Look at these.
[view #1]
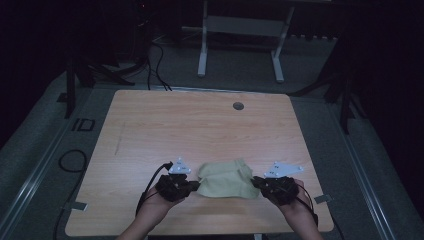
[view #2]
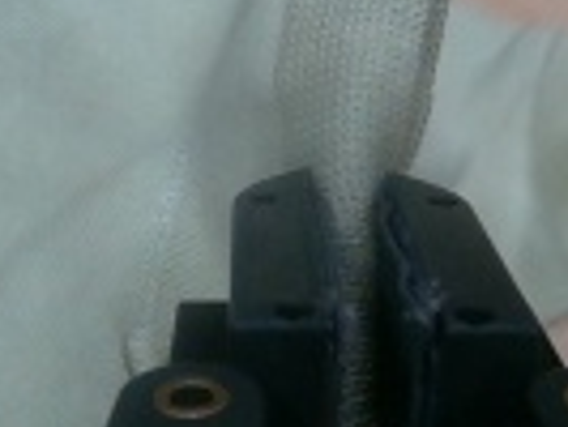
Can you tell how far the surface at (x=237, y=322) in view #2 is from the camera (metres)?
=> 0.076
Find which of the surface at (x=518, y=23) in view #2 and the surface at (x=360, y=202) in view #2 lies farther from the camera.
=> surface at (x=518, y=23) in view #2
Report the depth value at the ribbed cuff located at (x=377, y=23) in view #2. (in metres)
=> 0.103
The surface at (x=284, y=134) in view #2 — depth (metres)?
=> 0.116
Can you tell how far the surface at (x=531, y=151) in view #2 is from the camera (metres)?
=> 0.233
